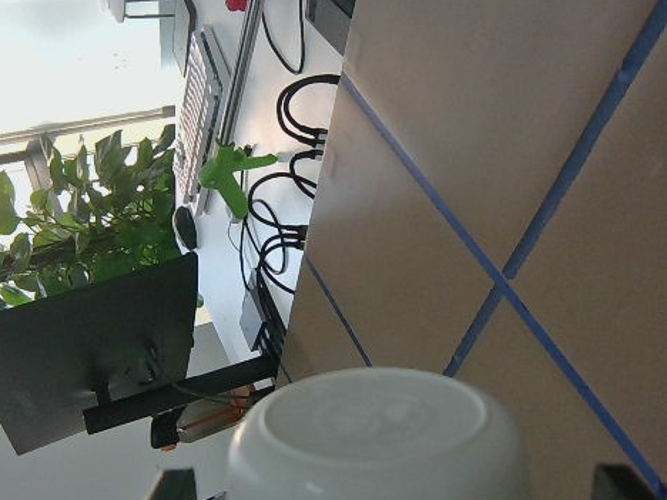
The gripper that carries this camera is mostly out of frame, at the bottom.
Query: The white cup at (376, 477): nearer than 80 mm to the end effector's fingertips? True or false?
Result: true
